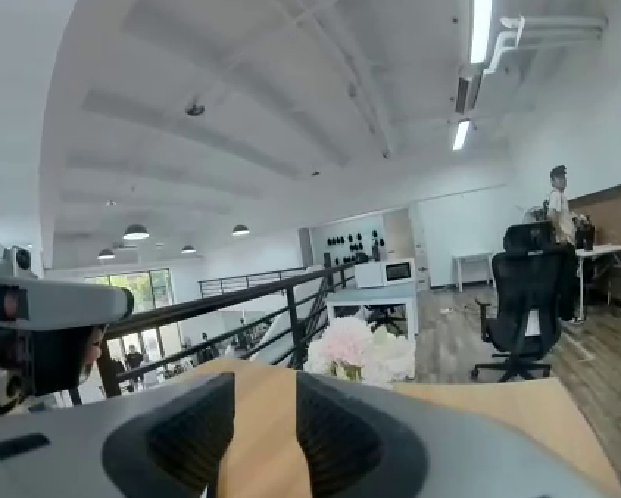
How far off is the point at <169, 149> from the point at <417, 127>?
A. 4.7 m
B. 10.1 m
A
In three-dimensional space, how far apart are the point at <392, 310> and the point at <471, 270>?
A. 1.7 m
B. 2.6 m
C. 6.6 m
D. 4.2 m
B
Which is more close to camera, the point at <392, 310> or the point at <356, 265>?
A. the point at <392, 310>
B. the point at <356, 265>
B
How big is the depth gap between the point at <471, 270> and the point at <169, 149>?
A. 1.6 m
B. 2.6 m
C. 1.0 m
C
